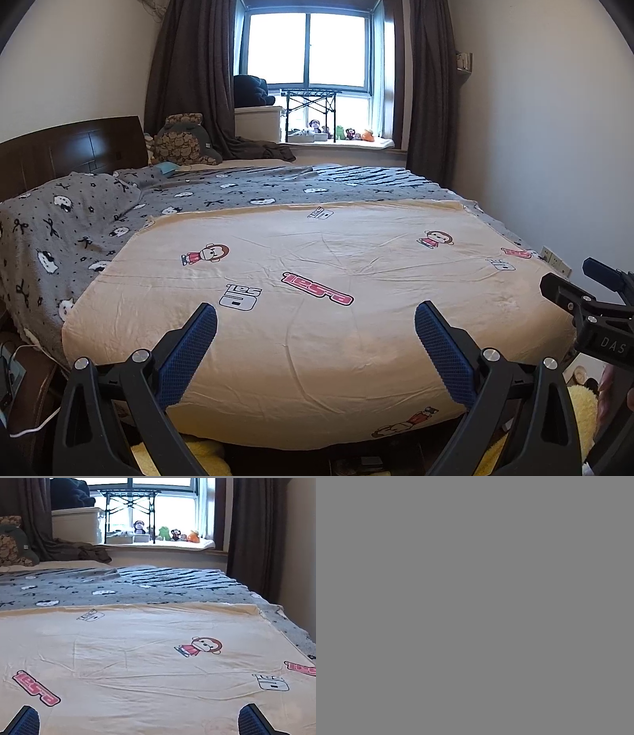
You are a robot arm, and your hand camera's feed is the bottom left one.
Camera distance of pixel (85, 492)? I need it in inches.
Around 78.6 in.
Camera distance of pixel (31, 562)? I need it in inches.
Around 66.1 in.
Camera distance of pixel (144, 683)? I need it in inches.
Around 17.4 in.
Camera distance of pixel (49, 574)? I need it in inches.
Around 52.7 in.
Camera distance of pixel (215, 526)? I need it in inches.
Around 75.5 in.
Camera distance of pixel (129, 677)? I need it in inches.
Around 18.0 in.
